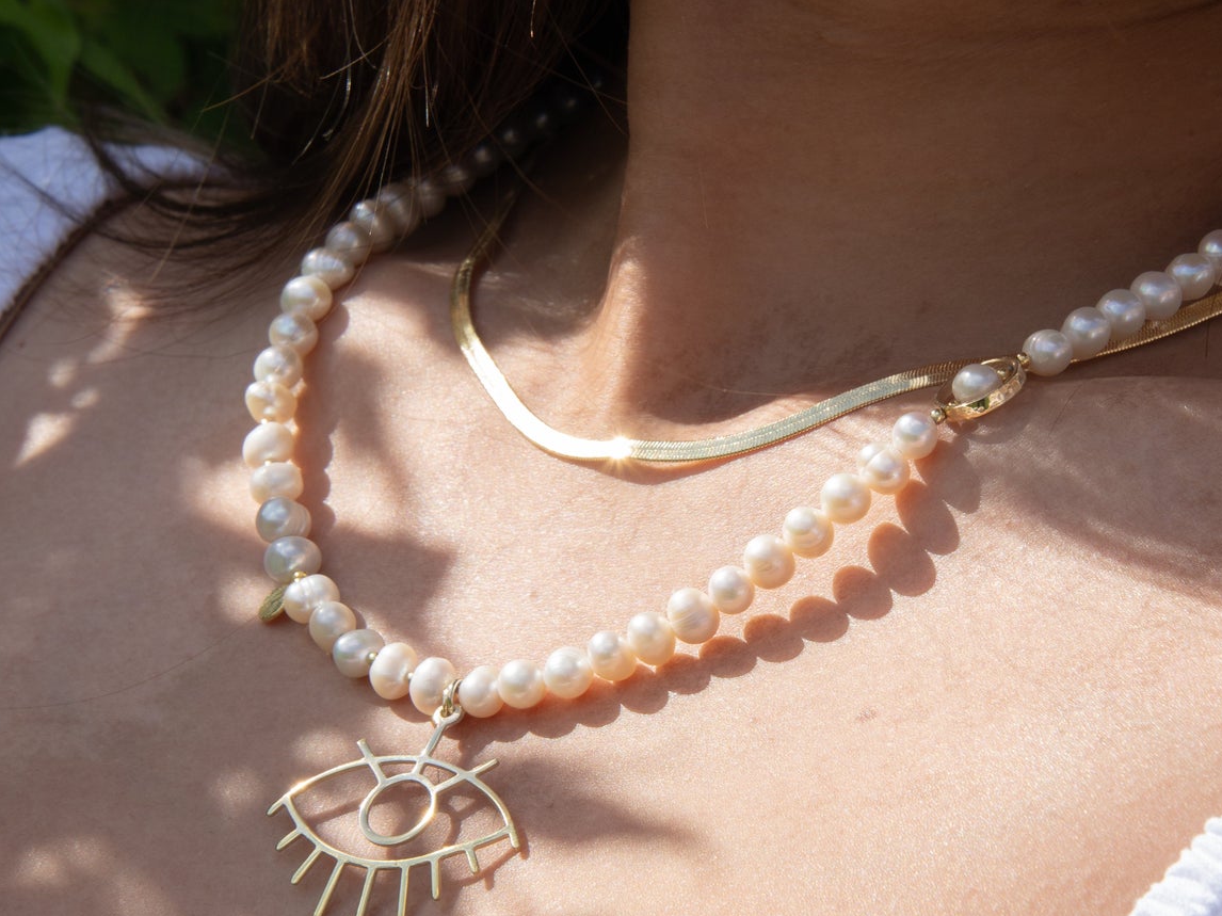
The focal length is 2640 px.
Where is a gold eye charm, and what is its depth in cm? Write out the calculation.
Position in the image: (389, 841)
Endpoints: (293, 876), (494, 765)
Apparent span = √((494 - 293)² + (876 - 765)²) = 230 px
True span ≈ 2.9 cm
Distance from the camera = focal length × true span / apparent span = 2640 × 2.9 / 230 = 33.3 cm
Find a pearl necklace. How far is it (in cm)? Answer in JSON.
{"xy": [761, 556], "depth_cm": 35.2}
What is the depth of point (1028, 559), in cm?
33.8
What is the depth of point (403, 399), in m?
0.405
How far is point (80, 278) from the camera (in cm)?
45.2
